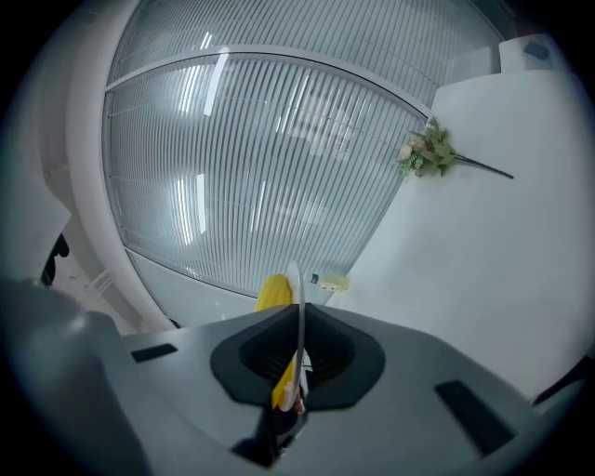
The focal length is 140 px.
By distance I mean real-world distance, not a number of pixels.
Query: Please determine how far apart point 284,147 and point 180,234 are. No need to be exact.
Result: 654 millimeters
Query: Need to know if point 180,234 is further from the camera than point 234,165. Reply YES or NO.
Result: YES
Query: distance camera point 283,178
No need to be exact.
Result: 461 millimeters
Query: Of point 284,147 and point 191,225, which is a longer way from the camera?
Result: Point 191,225
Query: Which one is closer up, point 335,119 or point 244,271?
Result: Point 335,119
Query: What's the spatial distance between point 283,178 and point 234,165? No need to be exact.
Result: 179 millimeters
